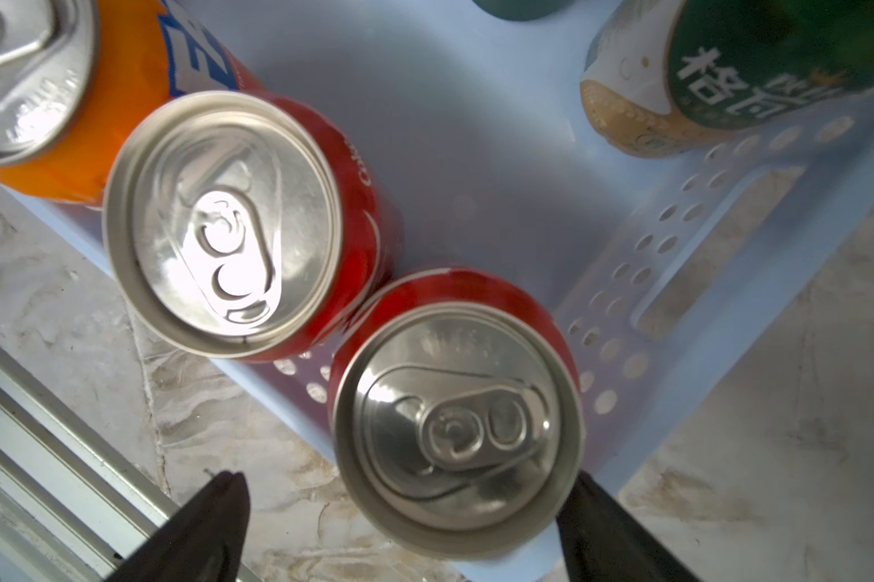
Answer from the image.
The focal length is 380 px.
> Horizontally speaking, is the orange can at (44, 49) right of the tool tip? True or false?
False.
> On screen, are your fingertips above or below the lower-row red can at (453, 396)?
Below.
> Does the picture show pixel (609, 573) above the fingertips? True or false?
False.
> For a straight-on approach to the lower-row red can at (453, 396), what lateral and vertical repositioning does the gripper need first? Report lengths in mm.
10 millimetres to the right / 30 millimetres up.
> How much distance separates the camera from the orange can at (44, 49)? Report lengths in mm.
84 millimetres.
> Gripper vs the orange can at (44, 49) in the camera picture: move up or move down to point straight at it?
Up.
